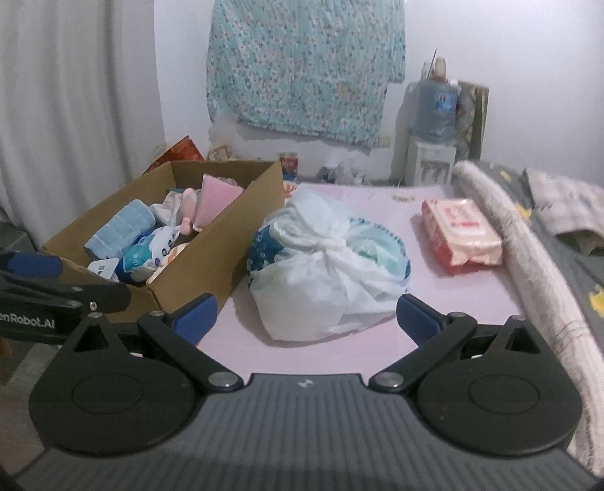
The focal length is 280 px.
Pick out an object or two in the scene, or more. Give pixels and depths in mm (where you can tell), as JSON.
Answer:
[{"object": "red-and-white tissue pack", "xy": [461, 230], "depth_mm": 425}, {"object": "pink sheet", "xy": [434, 302]}, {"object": "tied white plastic bag", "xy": [328, 272], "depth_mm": 320}, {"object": "rolled grey blanket", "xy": [529, 257], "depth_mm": 329}]

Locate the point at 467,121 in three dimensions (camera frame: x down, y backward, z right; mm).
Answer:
(-686, -1466, 1002)

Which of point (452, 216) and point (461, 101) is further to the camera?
point (461, 101)

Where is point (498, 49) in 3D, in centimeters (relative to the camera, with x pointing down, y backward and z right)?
(-121.3, -126.0, 127.5)

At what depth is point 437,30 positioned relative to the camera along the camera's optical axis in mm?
1333

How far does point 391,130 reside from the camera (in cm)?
174.8

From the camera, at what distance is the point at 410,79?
5.084 ft

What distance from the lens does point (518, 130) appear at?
1.48 m

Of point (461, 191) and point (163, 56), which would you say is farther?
point (163, 56)

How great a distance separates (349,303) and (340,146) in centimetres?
170.4

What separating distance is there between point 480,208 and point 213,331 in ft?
1.71

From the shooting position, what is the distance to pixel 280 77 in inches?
66.47

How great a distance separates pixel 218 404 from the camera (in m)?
0.05

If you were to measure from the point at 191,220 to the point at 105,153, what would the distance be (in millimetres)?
1250

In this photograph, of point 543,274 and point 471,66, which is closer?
point 543,274

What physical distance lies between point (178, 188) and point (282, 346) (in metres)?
0.50

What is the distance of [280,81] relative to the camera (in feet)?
5.58

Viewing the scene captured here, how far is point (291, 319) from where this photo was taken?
1.008 ft
